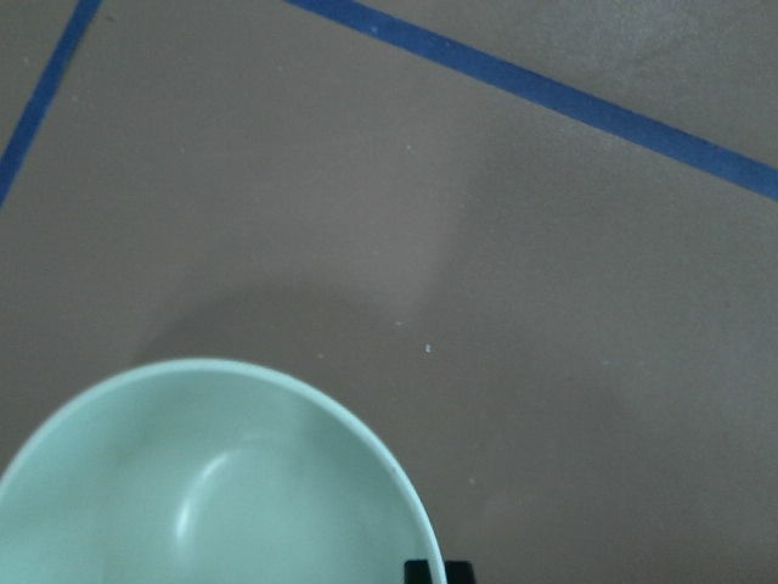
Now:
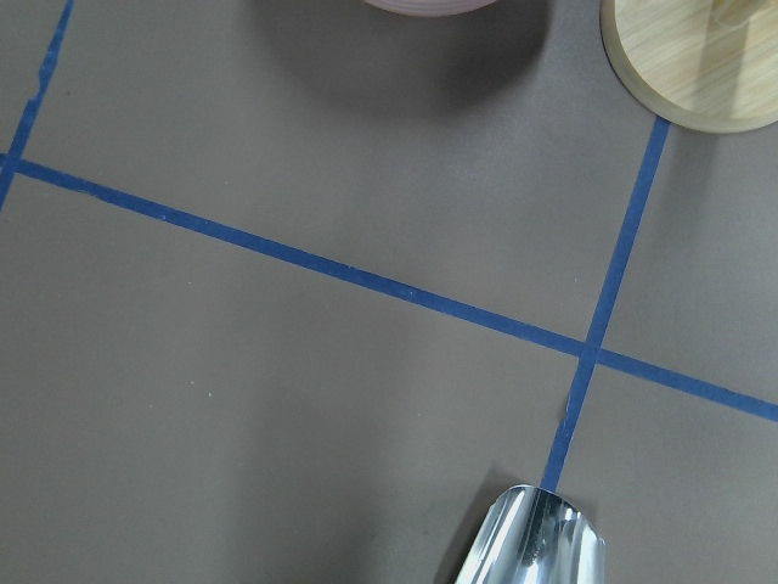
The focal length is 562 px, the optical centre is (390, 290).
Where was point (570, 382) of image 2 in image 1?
out of view
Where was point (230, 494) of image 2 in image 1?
[446, 532]
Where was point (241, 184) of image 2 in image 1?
out of view
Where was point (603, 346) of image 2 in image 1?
out of view
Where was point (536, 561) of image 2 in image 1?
out of view
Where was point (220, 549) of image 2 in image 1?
out of view
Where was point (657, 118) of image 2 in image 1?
out of view
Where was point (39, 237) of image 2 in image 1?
[160, 51]
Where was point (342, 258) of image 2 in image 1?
[697, 126]
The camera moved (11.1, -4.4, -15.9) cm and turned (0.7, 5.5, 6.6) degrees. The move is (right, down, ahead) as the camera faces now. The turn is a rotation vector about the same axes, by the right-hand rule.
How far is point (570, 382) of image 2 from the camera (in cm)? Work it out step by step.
Match in image 1: out of view, so can't triangulate
Depth by eye ≈ 35.0 cm
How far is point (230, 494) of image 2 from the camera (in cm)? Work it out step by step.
Match in image 1: (446, 532)
Lens distortion: small
Without the rotation = (446, 532) rotated by (-0.7, -5.5, -6.6) degrees = (420, 533)
Parallax in x = 420 - 230 = 190 px
Pixels from centre = 420 - 390 = 30 px
Depth = (focal length × move right - pixels from centre × move ahead) / parallax = (562 × 11.1 - 30 × (-15.9)) / 190 = (6238.2 - (-477)) / 190 = 6715.2 / 190 = 35.3 cm
